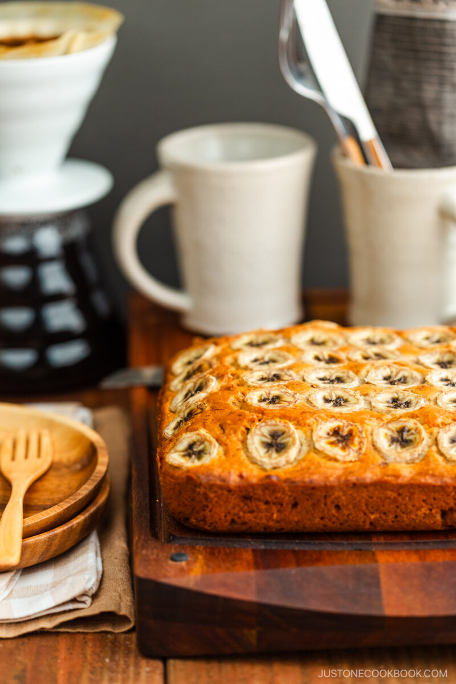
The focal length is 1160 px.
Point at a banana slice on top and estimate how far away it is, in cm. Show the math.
Pixel: (274, 444)
Edge pixels: (247, 442), (306, 448)
Size in pixels = √((306 − 247)² + (448 − 442)²) = 59 px
Actual size ≈ 2.6 cm
Depth = focal length × actual size ÷ size in pixels = 1160 × 2.6 ÷ 59 = 51.1 cm
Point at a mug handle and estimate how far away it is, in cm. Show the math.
Pixel: (129, 233)
Edge pixels: (139, 183), (154, 301)
Size in pixels = √((154 − 139)² + (301 − 183)²) = 119 px
Actual size ≈ 6.9 cm
Depth = focal length × actual size ÷ size in pixels = 1160 × 6.9 ÷ 119 = 67.3 cm
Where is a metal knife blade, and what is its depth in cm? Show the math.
Pixel: (134, 378)
Edge pixels: (100, 382), (163, 374)
Size in pixels = √((163 − 100)² + (382 − 374)²) = 64 px
Actual size ≈ 3.5 cm
Depth = focal length × actual size ÷ size in pixels = 1160 × 3.5 ÷ 64 = 63.4 cm
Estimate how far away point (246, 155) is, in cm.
70.2
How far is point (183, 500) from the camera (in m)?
0.496
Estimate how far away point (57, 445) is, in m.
0.573
